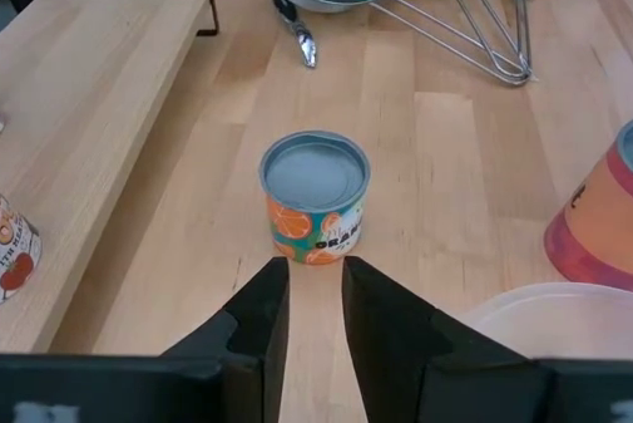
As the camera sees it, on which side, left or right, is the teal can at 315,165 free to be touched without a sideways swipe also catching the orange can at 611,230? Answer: left
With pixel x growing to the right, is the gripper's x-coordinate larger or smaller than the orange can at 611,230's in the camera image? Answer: smaller
